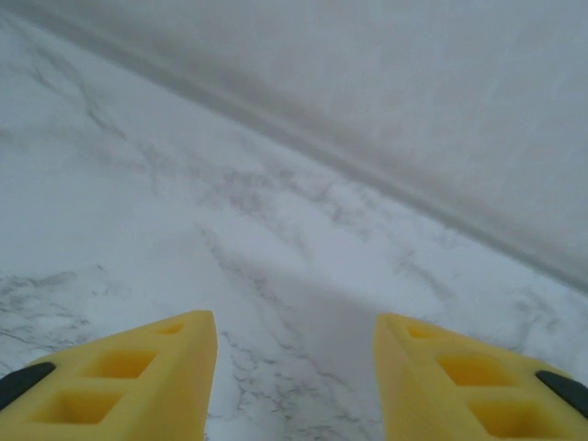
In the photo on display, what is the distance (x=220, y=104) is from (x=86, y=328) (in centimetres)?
21.7

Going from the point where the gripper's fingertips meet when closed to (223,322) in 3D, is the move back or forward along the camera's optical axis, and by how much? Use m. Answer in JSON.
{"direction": "forward", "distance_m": 0.167}

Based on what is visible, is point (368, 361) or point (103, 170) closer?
point (103, 170)

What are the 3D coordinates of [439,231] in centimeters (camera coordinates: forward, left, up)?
(43.7, -17.9, -1.5)

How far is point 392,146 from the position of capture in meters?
0.381

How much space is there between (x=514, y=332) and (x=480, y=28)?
14.35 inches

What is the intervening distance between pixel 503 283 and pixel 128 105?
0.482 meters

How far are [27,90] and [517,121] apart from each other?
398 mm

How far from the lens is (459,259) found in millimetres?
438

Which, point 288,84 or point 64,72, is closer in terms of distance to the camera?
point 64,72

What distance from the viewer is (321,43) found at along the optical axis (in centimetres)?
28.4

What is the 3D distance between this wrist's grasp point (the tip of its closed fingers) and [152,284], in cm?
18.0

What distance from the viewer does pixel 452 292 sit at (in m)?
0.409

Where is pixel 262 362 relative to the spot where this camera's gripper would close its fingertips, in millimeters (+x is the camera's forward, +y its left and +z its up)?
(171, 24, -77)

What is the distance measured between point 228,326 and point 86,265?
10.4cm

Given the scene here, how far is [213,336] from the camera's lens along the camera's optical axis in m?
0.094

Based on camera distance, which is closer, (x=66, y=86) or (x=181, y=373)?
(x=181, y=373)

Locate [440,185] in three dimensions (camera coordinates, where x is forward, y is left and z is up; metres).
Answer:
(0.433, -0.179, 0.041)

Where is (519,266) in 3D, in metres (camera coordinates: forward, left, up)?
(0.506, -0.322, -0.068)

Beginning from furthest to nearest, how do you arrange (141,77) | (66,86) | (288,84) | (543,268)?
(543,268) → (288,84) → (141,77) → (66,86)

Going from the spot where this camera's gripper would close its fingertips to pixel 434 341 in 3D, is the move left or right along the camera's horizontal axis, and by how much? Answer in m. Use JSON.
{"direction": "right", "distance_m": 0.029}

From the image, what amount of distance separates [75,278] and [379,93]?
27.8cm

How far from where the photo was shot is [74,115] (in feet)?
0.848

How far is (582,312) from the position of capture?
0.556 metres

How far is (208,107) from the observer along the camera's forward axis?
324mm

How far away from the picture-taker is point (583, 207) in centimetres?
43.1

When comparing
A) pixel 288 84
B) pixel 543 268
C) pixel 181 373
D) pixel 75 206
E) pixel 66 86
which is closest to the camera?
pixel 181 373
